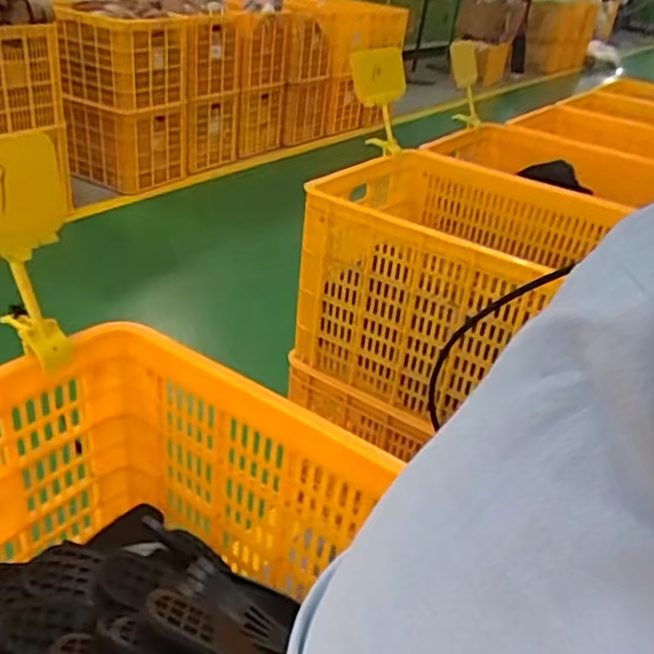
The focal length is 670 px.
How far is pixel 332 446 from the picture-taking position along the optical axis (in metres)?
0.627

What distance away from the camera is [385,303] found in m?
1.232

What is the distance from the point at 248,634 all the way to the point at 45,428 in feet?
1.036

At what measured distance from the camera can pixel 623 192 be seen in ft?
6.685

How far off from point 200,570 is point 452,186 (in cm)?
108.3

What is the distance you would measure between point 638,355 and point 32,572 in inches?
26.13

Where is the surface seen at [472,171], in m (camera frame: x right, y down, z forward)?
(0.316, -0.337, 1.450)

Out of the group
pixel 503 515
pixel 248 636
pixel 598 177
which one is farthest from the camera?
pixel 598 177

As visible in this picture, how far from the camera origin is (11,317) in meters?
0.706

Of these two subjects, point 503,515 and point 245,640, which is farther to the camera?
point 245,640

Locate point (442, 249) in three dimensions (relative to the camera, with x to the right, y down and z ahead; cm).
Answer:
(19.0, -12.8, 109.8)

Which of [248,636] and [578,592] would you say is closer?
[578,592]

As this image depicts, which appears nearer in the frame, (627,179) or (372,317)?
(372,317)

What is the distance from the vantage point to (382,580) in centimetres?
17.6

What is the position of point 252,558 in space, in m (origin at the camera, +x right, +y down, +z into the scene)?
(-0.086, 0.267, 0.770)

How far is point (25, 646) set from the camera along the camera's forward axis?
58.5 cm

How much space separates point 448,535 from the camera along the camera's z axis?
16.4cm

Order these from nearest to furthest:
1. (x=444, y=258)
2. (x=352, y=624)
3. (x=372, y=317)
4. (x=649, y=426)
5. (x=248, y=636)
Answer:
(x=649, y=426)
(x=352, y=624)
(x=248, y=636)
(x=444, y=258)
(x=372, y=317)

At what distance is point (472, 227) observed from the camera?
151.9 centimetres

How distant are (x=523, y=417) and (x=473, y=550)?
0.111ft

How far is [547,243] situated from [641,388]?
53.75 inches

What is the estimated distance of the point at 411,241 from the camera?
3.708 feet

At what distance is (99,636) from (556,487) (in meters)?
0.542
